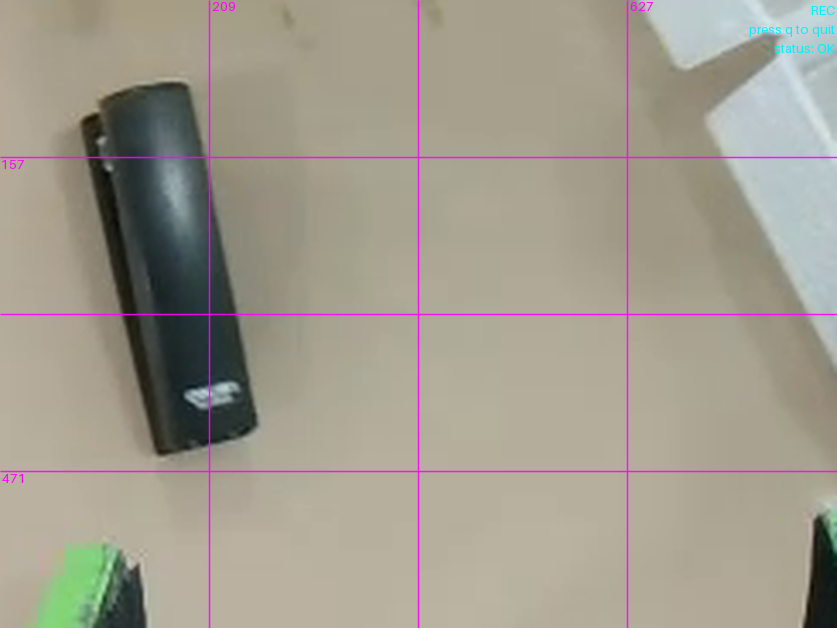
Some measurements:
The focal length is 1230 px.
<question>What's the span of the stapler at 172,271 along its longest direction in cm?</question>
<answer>approx. 11.2 centimeters</answer>
